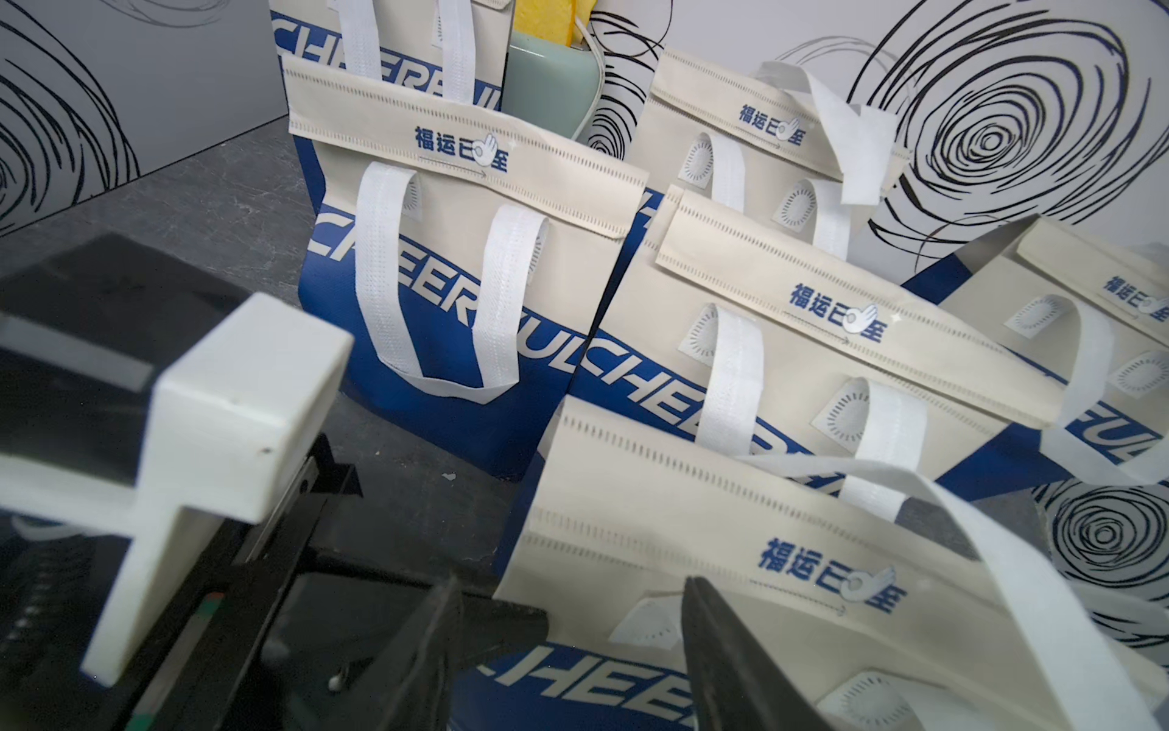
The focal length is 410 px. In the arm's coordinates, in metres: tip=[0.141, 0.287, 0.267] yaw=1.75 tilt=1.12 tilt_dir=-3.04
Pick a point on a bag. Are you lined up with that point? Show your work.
Bag: pixel (448, 176)
Spot straight below the gripper: (548, 626)
Gap right in the image ~ -0.070 m
Gap up in the image ~ 0.203 m
Image right, in the arm's axes = (cos(yaw), sin(yaw)) = (cos(1.75), sin(1.75)) = (-0.178, 0.984)
Image up, in the arm's axes = (-sin(yaw), cos(yaw)) = (-0.984, -0.178)
Move = gap right * image right + gap up * image up = -0.070 * (-0.178, 0.984) + 0.203 * (-0.984, -0.178) = (-0.187, -0.105) m
Target = tip + move = (0.141, 0.287) + (-0.187, -0.105) = (-0.046, 0.182) m
Distance to move = sqrt((-0.187)**2 + (-0.105)**2) = 0.214 m
Lined up (within 0.02 m)? 0.214 >= 0.02, so no
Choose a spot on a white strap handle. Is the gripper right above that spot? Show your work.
White strap handle: pixel (517, 226)
Spot straight below the gripper: (548, 626)
Gap right in the image ~ -0.027 m
Gap up in the image ~ 0.157 m
Image right, in the arm's axes = (cos(yaw), sin(yaw)) = (cos(1.75), sin(1.75)) = (-0.178, 0.984)
Image up, in the arm's axes = (-sin(yaw), cos(yaw)) = (-0.984, -0.178)
Move = gap right * image right + gap up * image up = -0.027 * (-0.178, 0.984) + 0.157 * (-0.984, -0.178) = (-0.150, -0.055) m
Target = tip + move = (0.141, 0.287) + (-0.150, -0.055) = (-0.009, 0.232) m
Distance to move = sqrt((-0.150)**2 + (-0.055)**2) = 0.160 m
Lined up (within 0.02 m)? 0.160 >= 0.02, so no
